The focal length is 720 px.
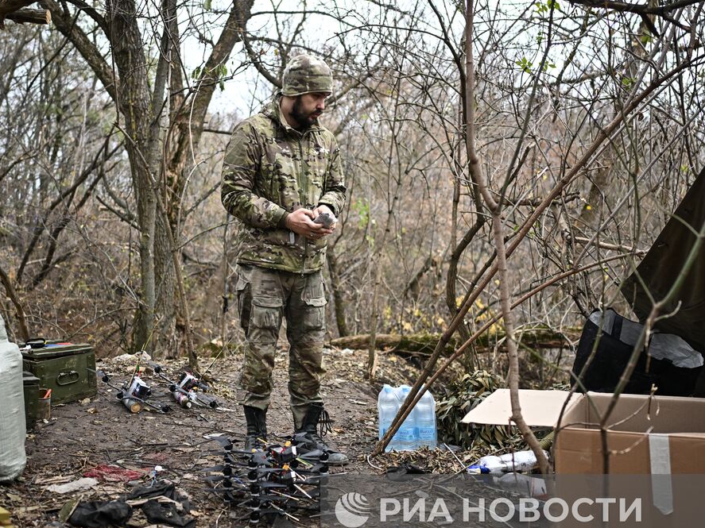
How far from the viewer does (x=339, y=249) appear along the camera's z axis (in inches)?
453

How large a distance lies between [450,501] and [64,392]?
2794mm

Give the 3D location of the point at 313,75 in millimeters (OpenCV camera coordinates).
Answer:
(-215, -1024, 3955)

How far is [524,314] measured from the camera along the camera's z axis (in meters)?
7.62

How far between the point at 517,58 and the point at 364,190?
4470 millimetres

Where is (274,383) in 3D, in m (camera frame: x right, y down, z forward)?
(-0.74, 1.13, 6.81)

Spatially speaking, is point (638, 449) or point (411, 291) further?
point (411, 291)

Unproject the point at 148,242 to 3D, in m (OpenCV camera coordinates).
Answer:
(-2.20, -0.23, 7.72)

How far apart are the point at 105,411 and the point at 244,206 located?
197cm

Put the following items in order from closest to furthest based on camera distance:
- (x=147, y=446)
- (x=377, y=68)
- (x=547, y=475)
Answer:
(x=547, y=475)
(x=147, y=446)
(x=377, y=68)

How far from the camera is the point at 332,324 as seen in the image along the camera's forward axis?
11557mm

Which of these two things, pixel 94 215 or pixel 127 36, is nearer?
pixel 127 36

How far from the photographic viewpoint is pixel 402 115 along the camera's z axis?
6.57m

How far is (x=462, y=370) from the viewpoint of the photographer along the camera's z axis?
6.43 metres

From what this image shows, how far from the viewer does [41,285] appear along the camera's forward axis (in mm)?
10265

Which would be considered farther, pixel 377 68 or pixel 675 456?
pixel 377 68

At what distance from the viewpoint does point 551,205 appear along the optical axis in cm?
541

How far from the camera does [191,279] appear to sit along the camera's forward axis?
35.9 ft

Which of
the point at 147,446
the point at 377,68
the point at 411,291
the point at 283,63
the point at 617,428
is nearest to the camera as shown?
the point at 617,428

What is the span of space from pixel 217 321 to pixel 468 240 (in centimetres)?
609

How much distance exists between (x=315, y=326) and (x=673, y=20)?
232cm

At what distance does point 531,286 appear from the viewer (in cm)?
577

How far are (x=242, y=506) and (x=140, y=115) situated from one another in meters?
5.01
